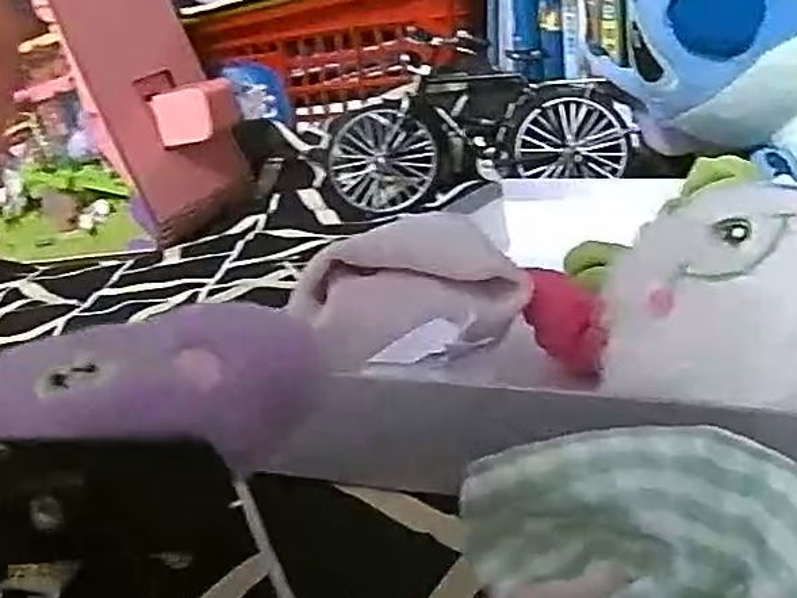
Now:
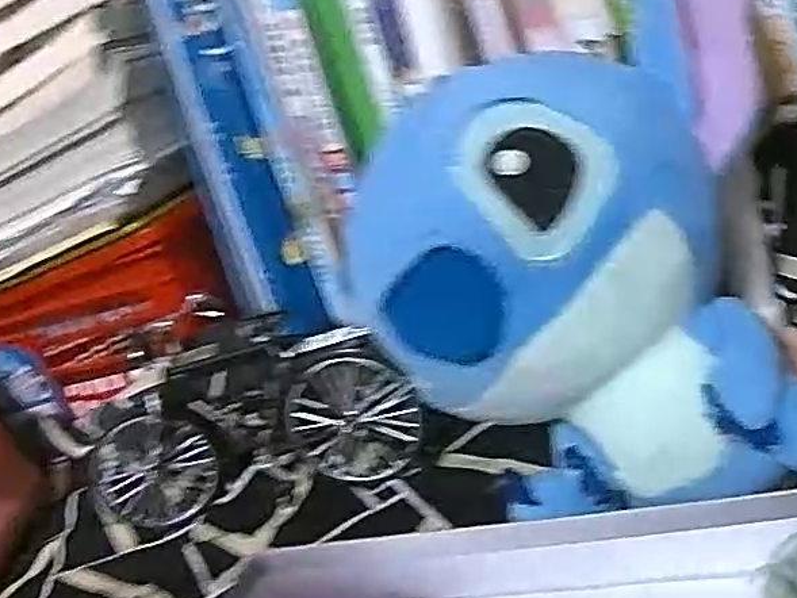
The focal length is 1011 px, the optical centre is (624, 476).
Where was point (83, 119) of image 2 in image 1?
out of view
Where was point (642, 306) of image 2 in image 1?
out of view
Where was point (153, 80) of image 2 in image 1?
out of view
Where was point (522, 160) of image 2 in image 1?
out of view
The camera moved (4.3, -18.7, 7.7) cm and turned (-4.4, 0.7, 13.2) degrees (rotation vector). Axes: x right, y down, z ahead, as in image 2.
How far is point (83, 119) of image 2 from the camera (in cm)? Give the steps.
In image 1: out of view, so can't triangulate
Estimated depth ≈ 40.5 cm
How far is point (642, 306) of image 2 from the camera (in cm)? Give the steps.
In image 1: out of view, so can't triangulate
Estimated depth ≈ 32.6 cm
